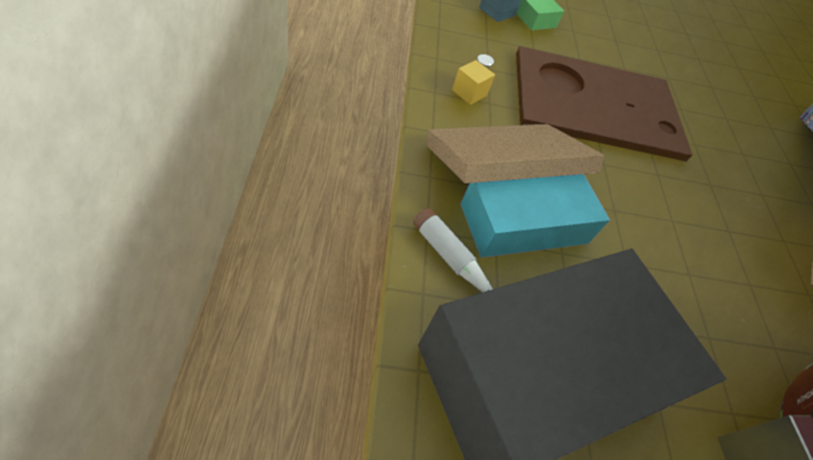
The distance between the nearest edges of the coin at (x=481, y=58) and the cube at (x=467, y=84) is 37 mm.
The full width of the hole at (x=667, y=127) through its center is 21 mm.
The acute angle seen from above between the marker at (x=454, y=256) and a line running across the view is 52 deg.
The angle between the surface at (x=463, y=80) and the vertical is 1 deg.
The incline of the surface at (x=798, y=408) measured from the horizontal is 75 deg.
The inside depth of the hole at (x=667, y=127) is 4 mm.
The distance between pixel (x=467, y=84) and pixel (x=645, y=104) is 207 mm.
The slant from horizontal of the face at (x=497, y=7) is 89 deg.
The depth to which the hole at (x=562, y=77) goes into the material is 8 mm.
